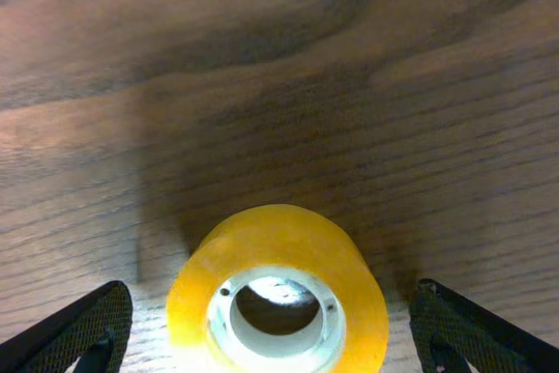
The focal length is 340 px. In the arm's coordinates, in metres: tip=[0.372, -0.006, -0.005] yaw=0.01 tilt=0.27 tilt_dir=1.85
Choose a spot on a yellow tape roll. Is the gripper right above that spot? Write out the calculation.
Yellow tape roll: pixel (276, 241)
Spot straight below the gripper: (267, 295)
Error right in the picture ~ 0.003 m
Error up in the picture ~ 0.023 m
Picture right, in the arm's axes = (cos(yaw), sin(yaw)) = (cos(0.01), sin(0.01)) = (1.000, 0.010)
Picture up, in the arm's axes = (-sin(yaw), cos(yaw)) = (-0.010, 1.000)
Move = error right * picture right + error up * picture up = 0.003 * (1.000, 0.010) + 0.023 * (-0.010, 1.000) = (0.003, 0.023) m
Target = tip + move = (0.372, -0.006) + (0.003, 0.023) = (0.375, 0.017) m
Length of the move = sqrt(0.003**2 + 0.023**2) = 0.023 m
Lined up (within 0.02 m)? 0.023 >= 0.02, so no
